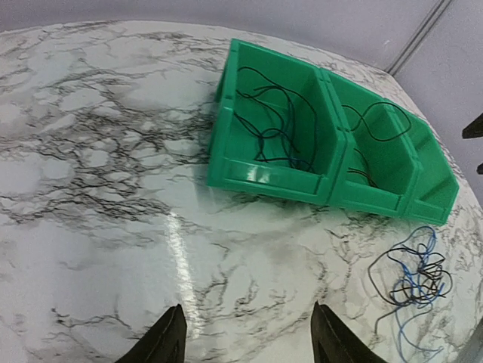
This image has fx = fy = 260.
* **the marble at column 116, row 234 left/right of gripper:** left
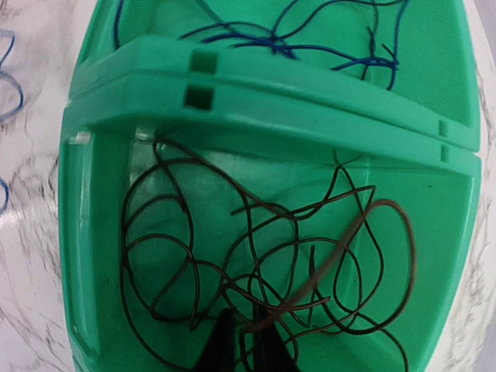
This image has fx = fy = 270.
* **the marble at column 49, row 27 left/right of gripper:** left
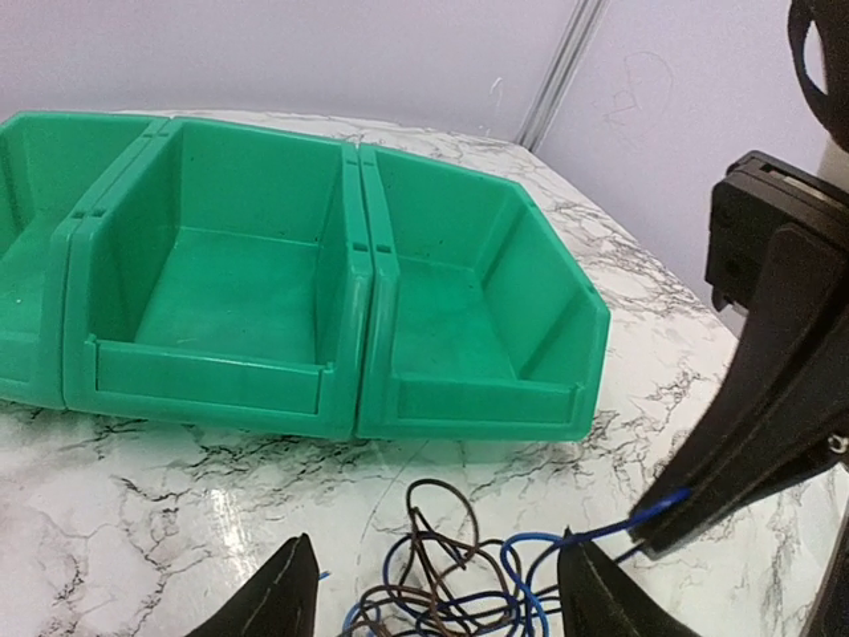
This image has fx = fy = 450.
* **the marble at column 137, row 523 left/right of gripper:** left
